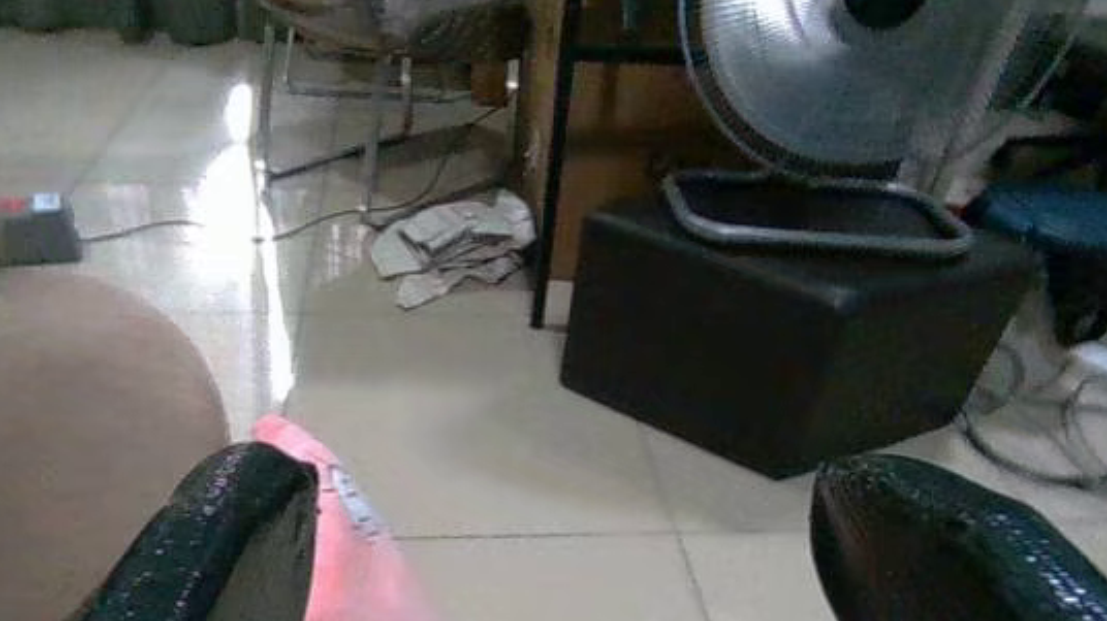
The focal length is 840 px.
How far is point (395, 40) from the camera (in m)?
1.47
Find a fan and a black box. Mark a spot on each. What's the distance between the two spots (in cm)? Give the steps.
Fan: pixel (856, 52), depth ≈ 97.1 cm
Black box: pixel (785, 362), depth ≈ 104.7 cm
Difference across the image ≈ 36.1 cm
Depth difference = 104.7 − 97.1 = 7.6 cm
Straight-line distance = √(difference across the image² + depth difference²) = √(36.1² + 7.6²) = 36.9 cm
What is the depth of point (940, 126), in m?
1.00
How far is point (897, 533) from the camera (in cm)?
8.3
